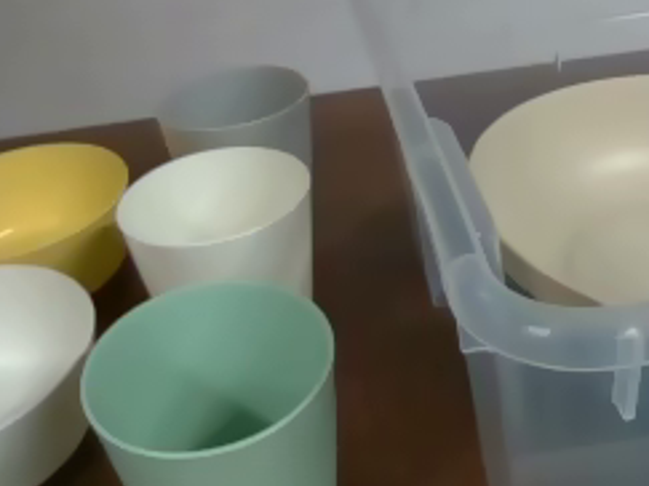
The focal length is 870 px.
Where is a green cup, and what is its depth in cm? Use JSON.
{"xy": [209, 391], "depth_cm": 29.7}
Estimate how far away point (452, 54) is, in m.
0.410
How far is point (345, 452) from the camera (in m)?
0.320
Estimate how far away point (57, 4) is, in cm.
57.6
